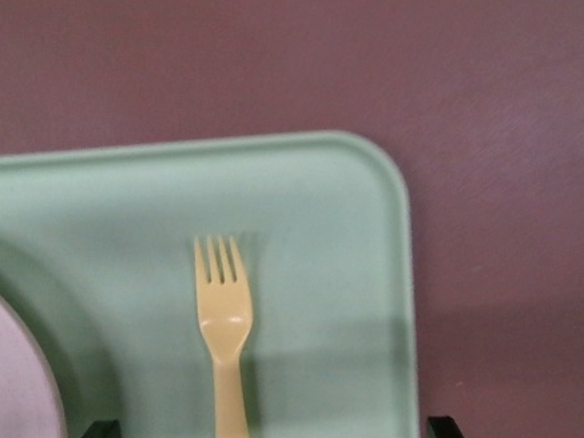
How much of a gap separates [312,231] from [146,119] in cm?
9.1

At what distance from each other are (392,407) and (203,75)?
0.574ft

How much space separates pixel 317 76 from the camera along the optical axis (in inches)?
9.12

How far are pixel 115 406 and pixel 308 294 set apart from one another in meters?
0.108

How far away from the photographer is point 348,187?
9.08 inches

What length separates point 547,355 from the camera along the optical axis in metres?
0.230

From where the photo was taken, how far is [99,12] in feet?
0.781

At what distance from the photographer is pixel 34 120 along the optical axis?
0.244m

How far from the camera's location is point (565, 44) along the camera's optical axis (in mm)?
222

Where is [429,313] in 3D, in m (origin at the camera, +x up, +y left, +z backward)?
(-0.043, -0.063, -0.234)

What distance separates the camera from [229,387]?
239mm

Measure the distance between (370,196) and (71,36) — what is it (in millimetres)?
154

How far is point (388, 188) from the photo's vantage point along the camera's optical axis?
227mm

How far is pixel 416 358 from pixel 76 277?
162 millimetres

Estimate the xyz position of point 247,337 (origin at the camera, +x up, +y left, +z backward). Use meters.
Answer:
(-0.055, 0.020, -0.240)

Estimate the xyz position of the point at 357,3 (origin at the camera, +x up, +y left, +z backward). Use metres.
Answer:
(0.094, -0.029, -0.228)

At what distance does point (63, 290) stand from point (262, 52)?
0.144 m

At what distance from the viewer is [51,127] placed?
24.3 cm
